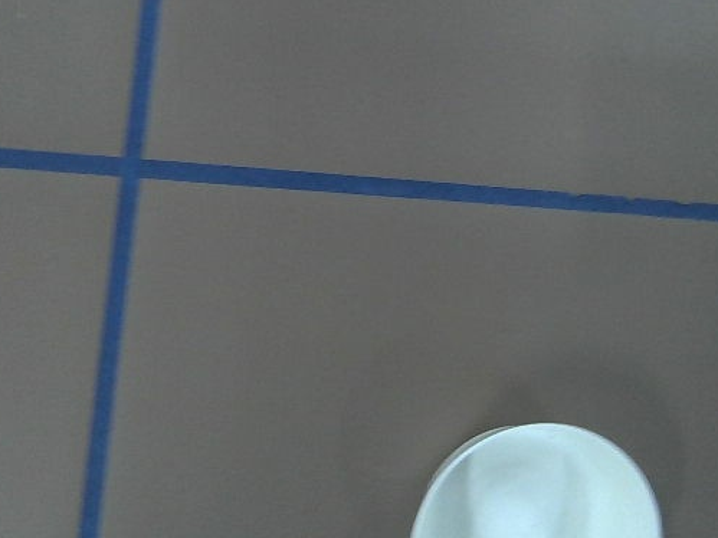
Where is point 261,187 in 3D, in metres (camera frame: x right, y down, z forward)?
(-0.044, -0.037, 0.307)

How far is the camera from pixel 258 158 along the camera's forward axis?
0.30m

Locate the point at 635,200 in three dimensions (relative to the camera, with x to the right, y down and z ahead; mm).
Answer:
(138, -34, 328)

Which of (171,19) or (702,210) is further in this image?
(702,210)

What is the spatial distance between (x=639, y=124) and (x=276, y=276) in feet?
0.63

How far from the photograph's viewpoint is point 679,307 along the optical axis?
332 millimetres

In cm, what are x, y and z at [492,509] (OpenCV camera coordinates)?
(6.5, 11.8, 32.4)

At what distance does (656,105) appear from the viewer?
0.33 metres

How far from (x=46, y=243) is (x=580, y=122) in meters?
0.25

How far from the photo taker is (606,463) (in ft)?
1.05

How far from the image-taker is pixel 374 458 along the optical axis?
31.4cm

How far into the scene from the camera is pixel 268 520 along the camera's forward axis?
31.1cm

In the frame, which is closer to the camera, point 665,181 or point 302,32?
point 302,32

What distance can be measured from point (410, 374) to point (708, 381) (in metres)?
0.16

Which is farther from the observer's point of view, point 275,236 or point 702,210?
point 702,210

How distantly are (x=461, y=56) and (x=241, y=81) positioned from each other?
10.3 centimetres

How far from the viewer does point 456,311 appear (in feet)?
1.04

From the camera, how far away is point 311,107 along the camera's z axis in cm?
30.6

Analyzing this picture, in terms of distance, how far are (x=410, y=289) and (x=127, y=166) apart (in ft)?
0.45

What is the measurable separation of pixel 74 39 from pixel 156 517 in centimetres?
21.4

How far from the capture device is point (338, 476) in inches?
12.29
